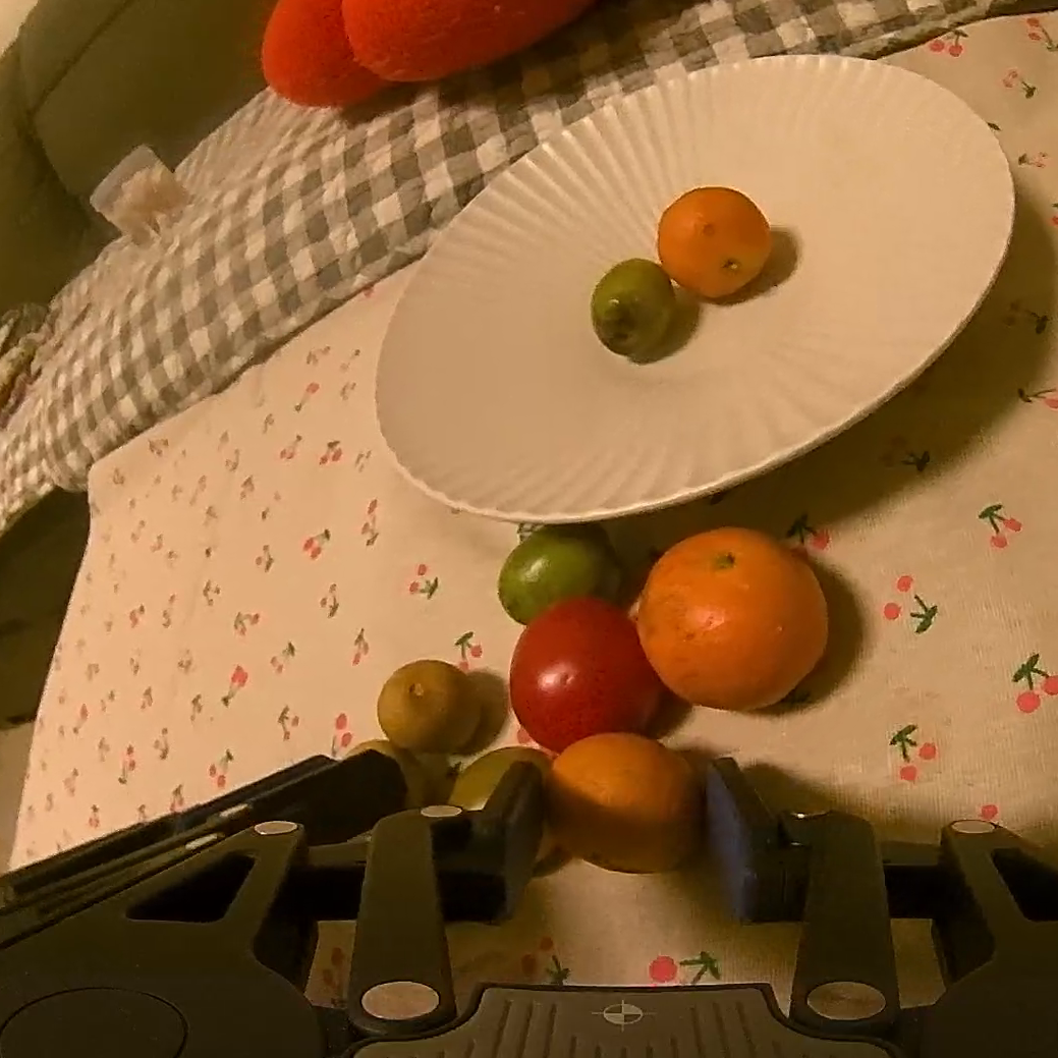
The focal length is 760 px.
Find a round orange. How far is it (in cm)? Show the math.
Location: (621, 799)
Endpoints: (623, 733), (623, 871)
Apparent span = 871 - 733 = 138 px
Real span: about 2.6 cm
Distance from the camera = focal length * real span / apparent span = 760 * 2.6 / 138 = 14.3 cm
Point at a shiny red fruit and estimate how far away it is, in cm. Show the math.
Location: (581, 675)
Endpoints: (509, 689), (644, 656)
Apparent span = sqrt((644 - 509)^2 + (689 - 656)^2) = 139 px
Real span: about 3.4 cm
Distance from the camera = focal length * real span / apparent span = 760 * 3.4 / 139 = 18.6 cm
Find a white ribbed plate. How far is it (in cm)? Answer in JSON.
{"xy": [502, 404], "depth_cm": 23.3}
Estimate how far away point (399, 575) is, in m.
0.25
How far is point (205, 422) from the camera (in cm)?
40.4
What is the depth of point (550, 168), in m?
0.27
